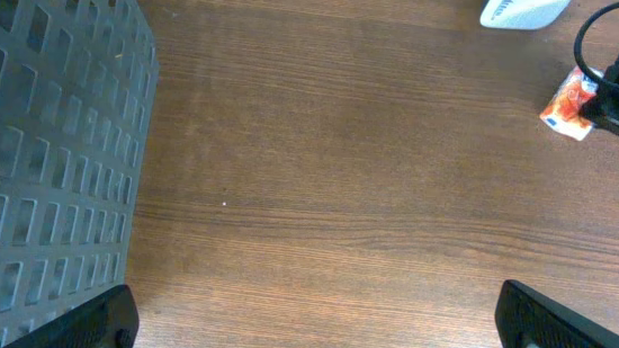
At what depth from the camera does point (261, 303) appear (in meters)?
0.389

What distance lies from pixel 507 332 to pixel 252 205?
33.8 centimetres

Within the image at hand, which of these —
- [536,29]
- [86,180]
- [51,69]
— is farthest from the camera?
[536,29]

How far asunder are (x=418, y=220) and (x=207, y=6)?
36.3cm

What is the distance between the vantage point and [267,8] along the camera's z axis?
1.494 ft

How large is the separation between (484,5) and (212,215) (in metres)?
0.401

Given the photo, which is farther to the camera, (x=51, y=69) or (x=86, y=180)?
(x=86, y=180)

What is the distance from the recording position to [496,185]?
1.351ft

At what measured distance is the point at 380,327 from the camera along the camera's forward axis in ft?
1.258

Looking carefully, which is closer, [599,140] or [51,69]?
[51,69]

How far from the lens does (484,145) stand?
42.1cm

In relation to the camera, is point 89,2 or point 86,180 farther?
point 86,180

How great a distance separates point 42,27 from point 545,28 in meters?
0.521

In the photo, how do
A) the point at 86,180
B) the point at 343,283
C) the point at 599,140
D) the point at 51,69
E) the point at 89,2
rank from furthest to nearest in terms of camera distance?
the point at 599,140 → the point at 343,283 → the point at 86,180 → the point at 89,2 → the point at 51,69

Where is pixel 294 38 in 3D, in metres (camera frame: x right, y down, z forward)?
(-0.018, -0.165, 0.448)

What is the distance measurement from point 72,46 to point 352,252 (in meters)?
0.308

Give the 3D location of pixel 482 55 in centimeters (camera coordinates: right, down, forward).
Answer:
(21.3, -14.6, 44.3)

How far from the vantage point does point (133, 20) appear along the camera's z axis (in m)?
0.350

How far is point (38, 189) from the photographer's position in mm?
233

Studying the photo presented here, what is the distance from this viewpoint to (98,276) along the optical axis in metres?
0.334

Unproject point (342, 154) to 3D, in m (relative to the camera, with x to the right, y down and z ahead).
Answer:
(0.038, -0.022, 0.419)

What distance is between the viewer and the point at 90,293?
1.051 ft

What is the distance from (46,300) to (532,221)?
0.460 metres
